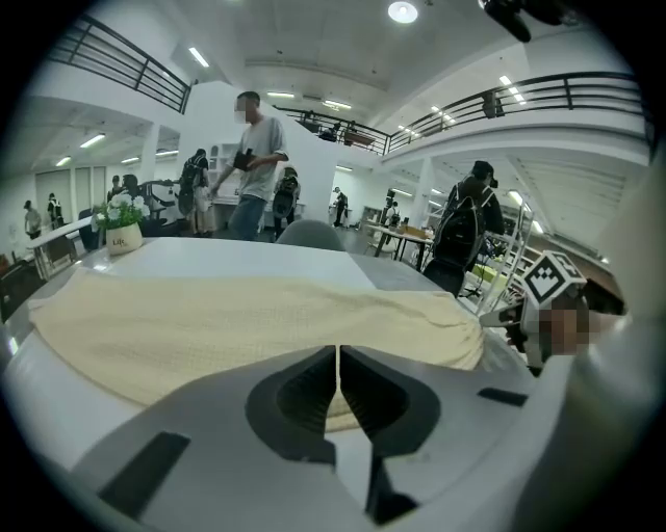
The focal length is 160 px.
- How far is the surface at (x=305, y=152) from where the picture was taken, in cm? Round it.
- around 308cm
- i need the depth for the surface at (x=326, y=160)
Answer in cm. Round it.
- around 326cm
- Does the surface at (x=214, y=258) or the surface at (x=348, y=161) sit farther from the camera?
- the surface at (x=348, y=161)
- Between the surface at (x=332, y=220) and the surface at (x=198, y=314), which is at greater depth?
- the surface at (x=332, y=220)
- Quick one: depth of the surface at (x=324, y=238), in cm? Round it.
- around 81cm
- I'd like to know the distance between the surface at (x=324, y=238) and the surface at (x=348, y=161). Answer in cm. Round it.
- around 516cm
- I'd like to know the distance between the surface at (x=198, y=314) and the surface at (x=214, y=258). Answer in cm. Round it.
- around 23cm
